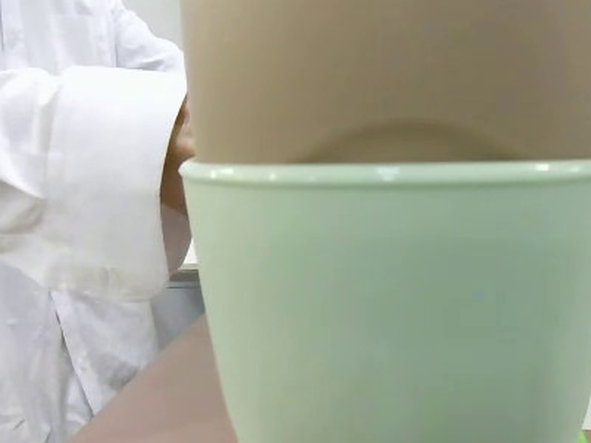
What's the z-distance of the surface at (291, 190) from the camera in cm? Tell me briefly. It's about 6.2 cm away.
I want to know how far the surface at (158, 423) is from the camera. Answer in cm. Tell me briefly. Roughly 51.1 cm.
Tell me how far into the scene the surface at (299, 149) sits, measured from the camera. Answer in cm. Tell me briefly. About 6.4 cm from the camera.
the depth at the surface at (372, 220) in cm? Tell me briefly. That's 6.0 cm.
How far does the camera sit from the surface at (477, 417) in cm? Tell me briefly. Roughly 6.6 cm.
Could you work out the distance between the surface at (299, 149) and the surface at (372, 220) in cm? Tell me briefly. About 1.3 cm apart.
